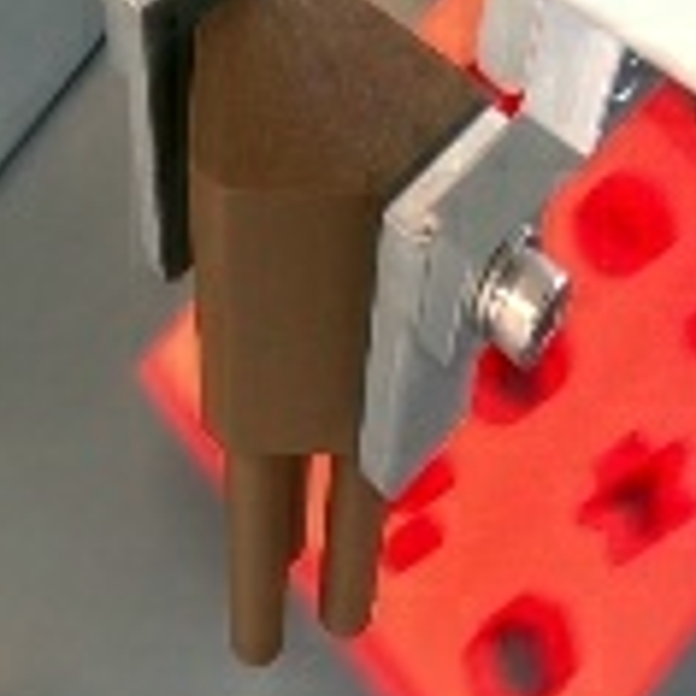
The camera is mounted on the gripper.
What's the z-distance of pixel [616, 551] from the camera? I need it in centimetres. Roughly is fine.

39 cm, roughly.

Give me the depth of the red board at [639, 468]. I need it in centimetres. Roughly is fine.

Depth: 40 cm.

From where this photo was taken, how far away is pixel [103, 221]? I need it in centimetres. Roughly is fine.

About 50 cm.

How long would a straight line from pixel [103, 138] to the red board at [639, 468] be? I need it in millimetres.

Around 313 mm.

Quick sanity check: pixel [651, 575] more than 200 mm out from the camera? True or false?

True.

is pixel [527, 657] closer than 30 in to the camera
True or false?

True.

